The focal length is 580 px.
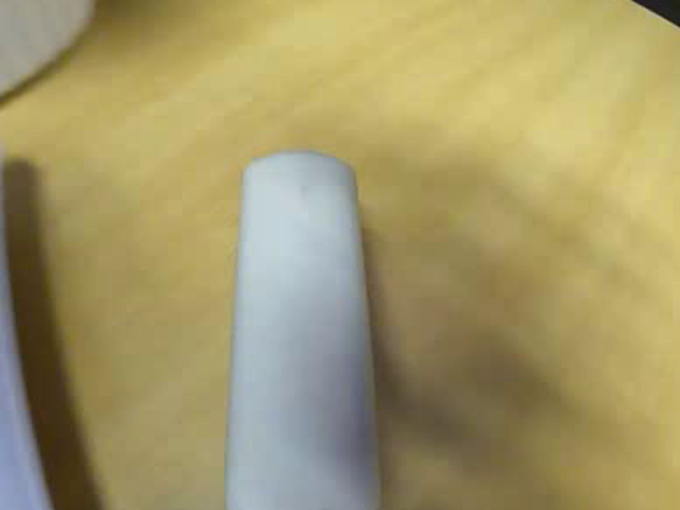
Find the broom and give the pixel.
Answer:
[302, 410]

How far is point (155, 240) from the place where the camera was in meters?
0.202

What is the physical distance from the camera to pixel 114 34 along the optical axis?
10.93 inches

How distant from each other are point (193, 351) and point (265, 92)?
0.139 m

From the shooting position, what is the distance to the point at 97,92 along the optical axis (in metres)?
0.250

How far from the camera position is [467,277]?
200 millimetres

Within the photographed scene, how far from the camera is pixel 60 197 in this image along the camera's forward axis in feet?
0.701

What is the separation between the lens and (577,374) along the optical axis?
0.183 metres

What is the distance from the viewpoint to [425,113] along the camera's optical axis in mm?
247

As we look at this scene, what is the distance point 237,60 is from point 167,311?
0.494 ft

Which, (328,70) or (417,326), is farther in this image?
(328,70)

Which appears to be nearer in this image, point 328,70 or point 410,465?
point 410,465

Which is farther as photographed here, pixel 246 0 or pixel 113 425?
pixel 246 0

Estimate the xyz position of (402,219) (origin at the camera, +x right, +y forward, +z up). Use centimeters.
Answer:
(2.3, 21.2, 1.5)

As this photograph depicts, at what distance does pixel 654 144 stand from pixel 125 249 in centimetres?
24.6

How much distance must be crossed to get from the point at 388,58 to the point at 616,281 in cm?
15.4

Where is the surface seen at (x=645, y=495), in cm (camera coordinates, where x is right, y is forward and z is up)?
(10.7, 16.0, -8.2)

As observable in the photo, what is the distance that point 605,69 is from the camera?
28.5 centimetres
